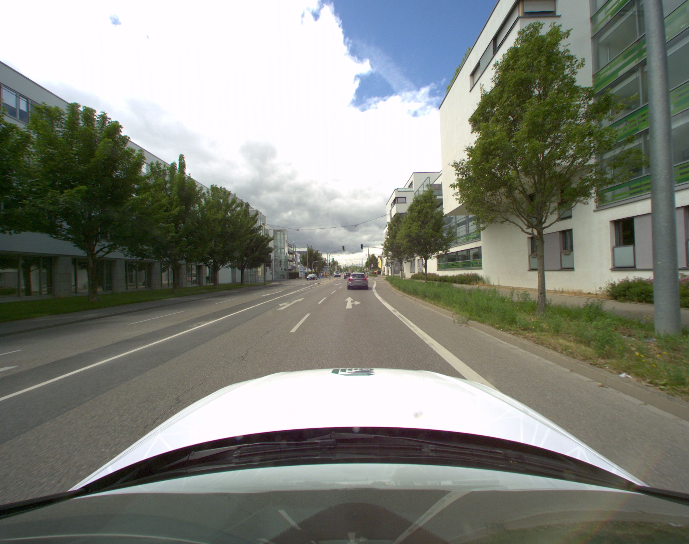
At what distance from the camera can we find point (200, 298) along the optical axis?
1947cm

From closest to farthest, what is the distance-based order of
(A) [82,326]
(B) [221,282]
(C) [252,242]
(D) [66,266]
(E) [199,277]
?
(A) [82,326], (D) [66,266], (C) [252,242], (E) [199,277], (B) [221,282]

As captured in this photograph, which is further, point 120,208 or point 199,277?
point 199,277

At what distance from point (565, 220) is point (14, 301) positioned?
34.3 meters

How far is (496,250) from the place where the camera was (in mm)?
21534

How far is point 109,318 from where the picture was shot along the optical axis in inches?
448

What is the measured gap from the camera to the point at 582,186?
24.8ft

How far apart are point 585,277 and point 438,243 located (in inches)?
329

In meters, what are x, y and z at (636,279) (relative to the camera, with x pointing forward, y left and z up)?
(10.03, -11.18, -0.33)

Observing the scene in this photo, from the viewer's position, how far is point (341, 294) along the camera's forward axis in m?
18.1

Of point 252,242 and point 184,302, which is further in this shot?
point 252,242

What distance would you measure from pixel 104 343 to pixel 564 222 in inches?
805

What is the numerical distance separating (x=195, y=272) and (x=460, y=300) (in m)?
39.3

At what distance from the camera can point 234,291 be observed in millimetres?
26166

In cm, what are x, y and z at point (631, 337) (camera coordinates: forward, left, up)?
(520, -568, -133)

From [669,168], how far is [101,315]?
1916 cm

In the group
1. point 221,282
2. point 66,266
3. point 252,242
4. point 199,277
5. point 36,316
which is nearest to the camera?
point 36,316

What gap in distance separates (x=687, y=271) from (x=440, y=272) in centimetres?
2539

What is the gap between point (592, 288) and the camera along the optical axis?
1313 centimetres

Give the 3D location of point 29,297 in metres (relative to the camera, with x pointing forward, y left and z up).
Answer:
(18.15, 22.52, -1.85)

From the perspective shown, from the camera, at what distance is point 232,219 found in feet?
106

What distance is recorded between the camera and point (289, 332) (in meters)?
6.61
